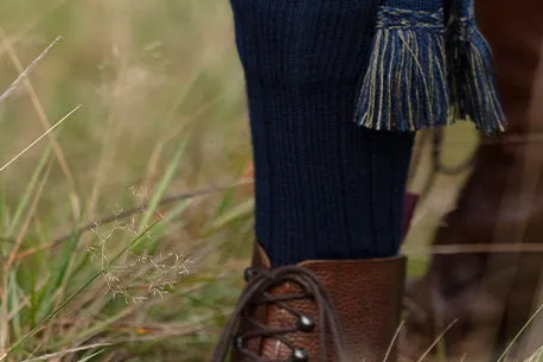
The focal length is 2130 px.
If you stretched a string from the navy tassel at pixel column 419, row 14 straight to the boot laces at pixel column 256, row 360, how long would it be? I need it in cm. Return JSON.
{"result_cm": 19.4}

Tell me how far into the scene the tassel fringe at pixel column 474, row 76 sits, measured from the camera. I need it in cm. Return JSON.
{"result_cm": 103.7}

